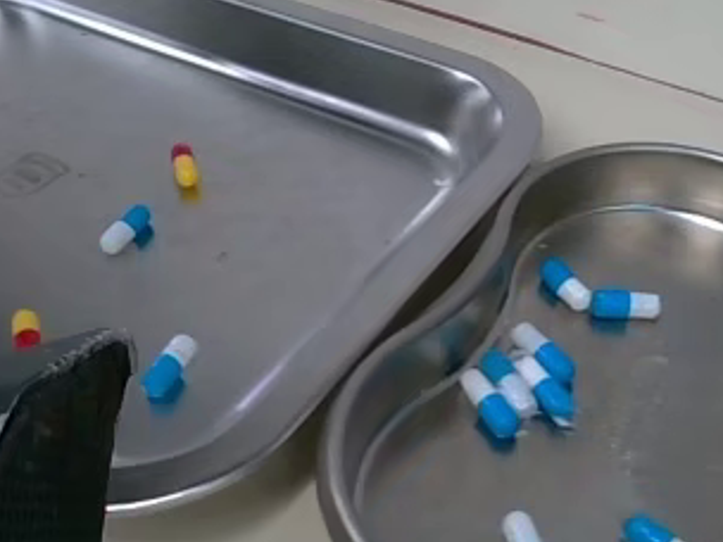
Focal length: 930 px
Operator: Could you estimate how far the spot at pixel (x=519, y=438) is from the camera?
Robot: 232 mm.
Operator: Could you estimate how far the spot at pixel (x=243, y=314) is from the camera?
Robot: 270 mm.
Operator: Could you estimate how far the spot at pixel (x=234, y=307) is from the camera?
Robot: 273 mm.
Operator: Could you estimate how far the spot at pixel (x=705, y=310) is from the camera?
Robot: 265 mm.
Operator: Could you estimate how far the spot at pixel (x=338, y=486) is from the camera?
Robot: 198 mm.
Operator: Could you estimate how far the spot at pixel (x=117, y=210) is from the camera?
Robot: 309 mm.
